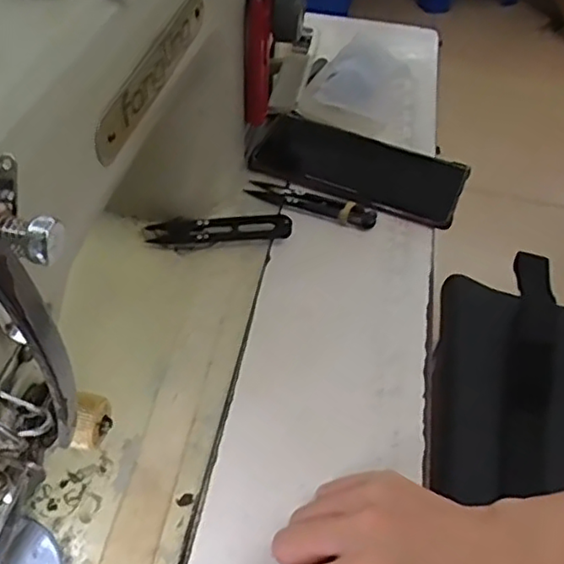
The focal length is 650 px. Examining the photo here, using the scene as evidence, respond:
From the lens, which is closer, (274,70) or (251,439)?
(251,439)

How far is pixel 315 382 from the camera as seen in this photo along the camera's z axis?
1.296ft

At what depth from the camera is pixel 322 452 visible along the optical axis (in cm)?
36.9

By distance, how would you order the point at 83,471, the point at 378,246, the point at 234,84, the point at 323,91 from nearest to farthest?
1. the point at 83,471
2. the point at 234,84
3. the point at 378,246
4. the point at 323,91

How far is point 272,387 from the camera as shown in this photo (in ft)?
1.278

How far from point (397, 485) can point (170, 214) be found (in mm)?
253

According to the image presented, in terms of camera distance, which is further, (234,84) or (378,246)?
(378,246)

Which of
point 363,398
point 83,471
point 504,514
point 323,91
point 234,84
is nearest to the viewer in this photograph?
point 504,514

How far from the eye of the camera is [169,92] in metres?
0.296

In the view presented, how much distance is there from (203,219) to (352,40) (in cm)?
23.0

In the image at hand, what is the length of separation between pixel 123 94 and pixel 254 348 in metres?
0.200

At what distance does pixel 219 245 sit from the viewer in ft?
1.526

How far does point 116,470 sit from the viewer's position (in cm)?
34.9

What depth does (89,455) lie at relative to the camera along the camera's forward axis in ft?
1.160

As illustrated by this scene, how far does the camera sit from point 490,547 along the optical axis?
29.5cm

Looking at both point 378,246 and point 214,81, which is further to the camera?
point 378,246

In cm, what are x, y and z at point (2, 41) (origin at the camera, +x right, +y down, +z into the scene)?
(-9.3, -8.0, 21.1)

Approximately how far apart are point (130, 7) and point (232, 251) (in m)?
0.236

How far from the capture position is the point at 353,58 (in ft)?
1.857

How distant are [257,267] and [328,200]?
84 mm

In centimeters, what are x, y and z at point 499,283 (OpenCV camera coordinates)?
(68.6, 0.4, 206.5)

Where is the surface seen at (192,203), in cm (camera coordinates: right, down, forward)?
(-6.4, -5.6, 46.3)
